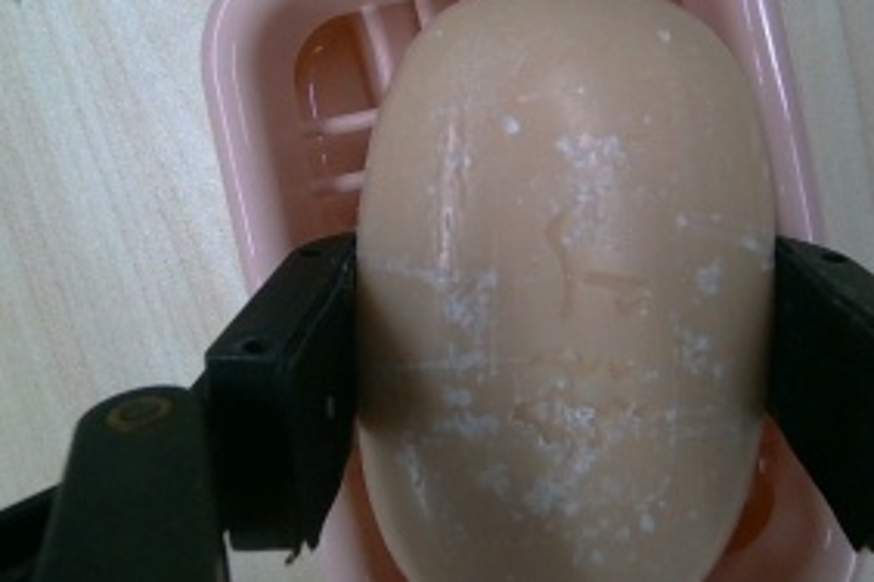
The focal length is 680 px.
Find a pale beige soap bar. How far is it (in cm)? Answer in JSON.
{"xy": [568, 261], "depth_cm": 7.1}
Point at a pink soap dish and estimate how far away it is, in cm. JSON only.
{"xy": [271, 44], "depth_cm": 9.7}
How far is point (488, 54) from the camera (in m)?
0.07
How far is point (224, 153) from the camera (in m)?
0.10
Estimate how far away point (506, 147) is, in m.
0.07
